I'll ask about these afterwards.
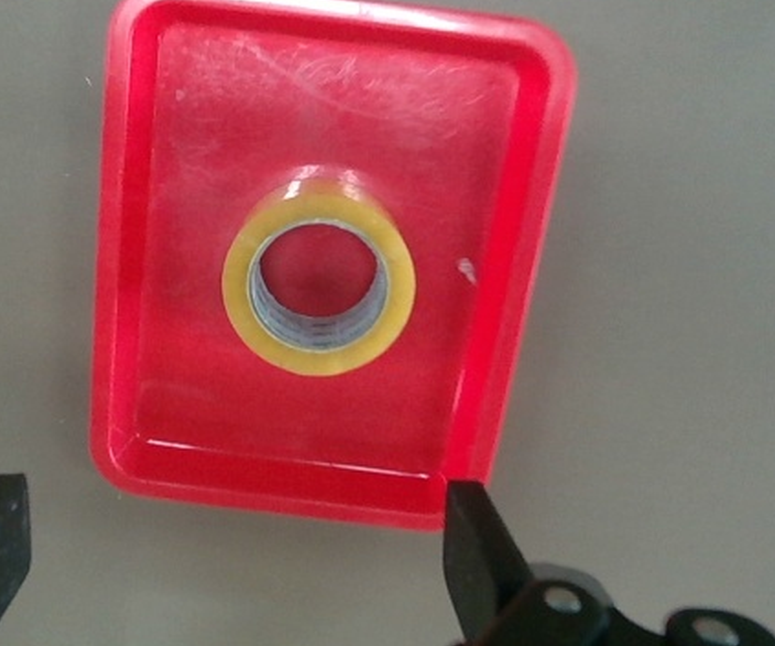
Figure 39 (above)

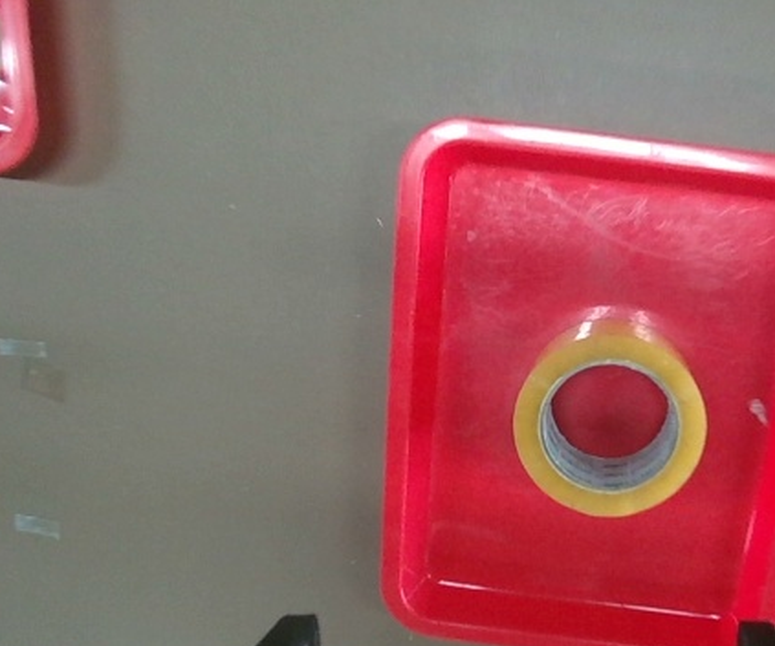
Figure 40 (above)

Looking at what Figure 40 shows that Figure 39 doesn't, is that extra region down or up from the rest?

up

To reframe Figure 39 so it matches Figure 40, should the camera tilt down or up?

up

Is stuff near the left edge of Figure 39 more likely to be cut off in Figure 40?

no

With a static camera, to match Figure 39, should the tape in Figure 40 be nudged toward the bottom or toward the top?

toward the top

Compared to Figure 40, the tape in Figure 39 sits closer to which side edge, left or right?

left

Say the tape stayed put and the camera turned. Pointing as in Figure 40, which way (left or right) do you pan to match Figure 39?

right

